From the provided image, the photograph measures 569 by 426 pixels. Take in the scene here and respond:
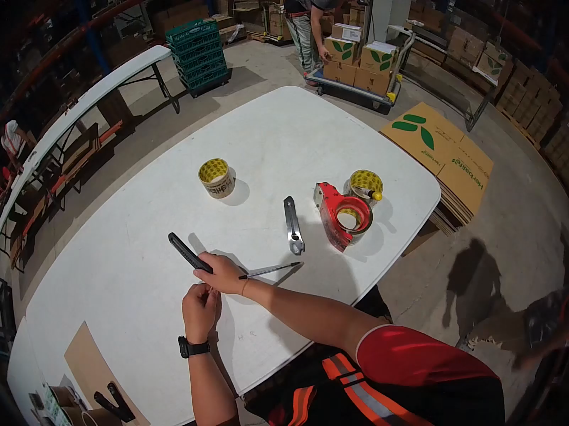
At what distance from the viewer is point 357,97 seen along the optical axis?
187.7cm

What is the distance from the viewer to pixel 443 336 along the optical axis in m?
0.897

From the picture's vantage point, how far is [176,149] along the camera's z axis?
677 millimetres

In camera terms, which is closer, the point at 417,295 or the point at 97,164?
the point at 417,295

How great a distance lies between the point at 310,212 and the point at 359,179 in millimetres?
150

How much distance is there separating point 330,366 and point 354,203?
0.337 m

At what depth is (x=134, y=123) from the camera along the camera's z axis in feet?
6.543

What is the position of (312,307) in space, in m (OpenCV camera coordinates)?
(0.050, 0.172, 0.370)

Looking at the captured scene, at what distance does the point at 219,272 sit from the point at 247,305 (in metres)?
0.098

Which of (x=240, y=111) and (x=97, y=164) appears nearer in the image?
(x=240, y=111)

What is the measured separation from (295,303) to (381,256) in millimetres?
229

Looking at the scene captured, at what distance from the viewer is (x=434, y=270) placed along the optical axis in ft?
3.773

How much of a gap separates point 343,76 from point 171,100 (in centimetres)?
193.2

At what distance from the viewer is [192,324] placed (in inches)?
13.91

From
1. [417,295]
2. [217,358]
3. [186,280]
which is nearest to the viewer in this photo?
[217,358]

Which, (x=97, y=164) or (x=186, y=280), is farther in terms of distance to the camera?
(x=97, y=164)

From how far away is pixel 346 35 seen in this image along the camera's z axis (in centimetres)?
147.6

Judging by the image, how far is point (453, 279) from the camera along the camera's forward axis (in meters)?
1.081

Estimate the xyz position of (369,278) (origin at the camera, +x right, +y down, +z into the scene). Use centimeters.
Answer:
(18.8, 14.6, 44.3)

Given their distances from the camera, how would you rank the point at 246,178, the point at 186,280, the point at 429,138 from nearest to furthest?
1. the point at 186,280
2. the point at 246,178
3. the point at 429,138

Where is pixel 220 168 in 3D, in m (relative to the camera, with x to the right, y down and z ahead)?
(-0.176, -0.122, 0.571)

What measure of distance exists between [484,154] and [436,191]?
1.680 ft

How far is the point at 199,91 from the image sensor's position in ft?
7.149
